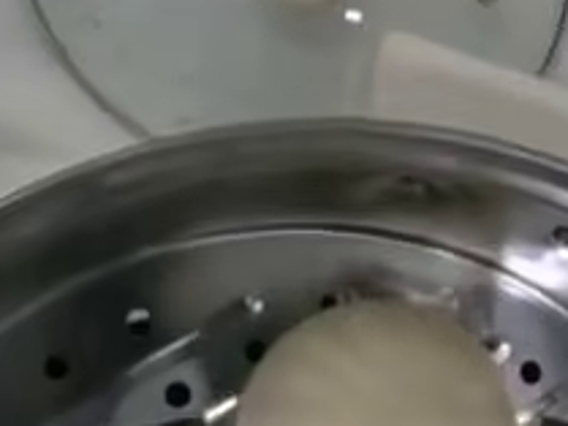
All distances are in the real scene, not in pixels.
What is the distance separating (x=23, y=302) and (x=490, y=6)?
304mm

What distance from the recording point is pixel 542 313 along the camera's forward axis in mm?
254

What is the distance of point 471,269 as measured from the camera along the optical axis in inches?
10.06

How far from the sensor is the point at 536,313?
0.254 meters

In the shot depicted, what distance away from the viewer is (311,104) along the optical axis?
0.428 m

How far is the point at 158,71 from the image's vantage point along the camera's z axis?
0.423 m

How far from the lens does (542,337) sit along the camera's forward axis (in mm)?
254

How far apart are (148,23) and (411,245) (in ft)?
0.735

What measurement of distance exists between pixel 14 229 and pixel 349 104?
0.739ft

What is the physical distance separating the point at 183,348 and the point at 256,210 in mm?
45

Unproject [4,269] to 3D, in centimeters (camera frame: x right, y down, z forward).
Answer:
(-7.4, 1.5, 24.0)

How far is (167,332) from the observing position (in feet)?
0.835

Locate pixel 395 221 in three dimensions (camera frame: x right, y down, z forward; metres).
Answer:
(0.032, 0.002, 0.254)

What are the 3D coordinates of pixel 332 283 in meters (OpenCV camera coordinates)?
(0.015, 0.021, 0.259)

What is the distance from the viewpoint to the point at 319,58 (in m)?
0.436

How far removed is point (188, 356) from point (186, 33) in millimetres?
217

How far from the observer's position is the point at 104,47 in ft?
1.386

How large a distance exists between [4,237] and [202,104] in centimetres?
19.5
